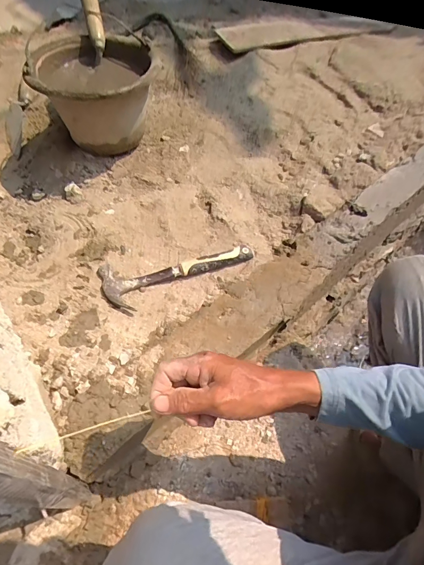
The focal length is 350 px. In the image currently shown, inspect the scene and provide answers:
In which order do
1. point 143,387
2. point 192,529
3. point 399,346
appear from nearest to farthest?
point 192,529 → point 399,346 → point 143,387

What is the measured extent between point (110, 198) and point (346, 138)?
0.653m

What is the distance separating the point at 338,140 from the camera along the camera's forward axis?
3.062 feet

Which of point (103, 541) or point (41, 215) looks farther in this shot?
point (41, 215)

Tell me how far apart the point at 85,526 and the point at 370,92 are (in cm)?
126.2

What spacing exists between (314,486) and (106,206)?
673 mm

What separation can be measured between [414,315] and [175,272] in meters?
0.399

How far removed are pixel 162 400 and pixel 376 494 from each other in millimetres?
503

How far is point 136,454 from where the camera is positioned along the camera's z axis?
0.566m

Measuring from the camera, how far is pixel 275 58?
1052 mm

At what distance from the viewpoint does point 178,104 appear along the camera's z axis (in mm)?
945

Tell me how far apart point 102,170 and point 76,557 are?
0.712 m

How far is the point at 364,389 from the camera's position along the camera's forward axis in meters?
0.351

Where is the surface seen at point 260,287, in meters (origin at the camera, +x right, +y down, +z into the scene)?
(0.093, 0.010, 0.669)

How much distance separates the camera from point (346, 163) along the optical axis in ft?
2.864

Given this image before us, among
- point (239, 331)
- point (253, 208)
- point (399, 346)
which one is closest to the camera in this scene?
point (399, 346)

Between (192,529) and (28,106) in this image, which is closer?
(192,529)

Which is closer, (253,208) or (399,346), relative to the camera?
(399,346)

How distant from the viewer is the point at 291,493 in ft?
1.997

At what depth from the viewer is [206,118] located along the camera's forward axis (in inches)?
35.66

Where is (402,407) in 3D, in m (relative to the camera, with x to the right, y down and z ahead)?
(0.192, 0.126, 0.352)

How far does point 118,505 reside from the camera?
546 millimetres

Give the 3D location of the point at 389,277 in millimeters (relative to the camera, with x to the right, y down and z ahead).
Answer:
(256, -7, 503)
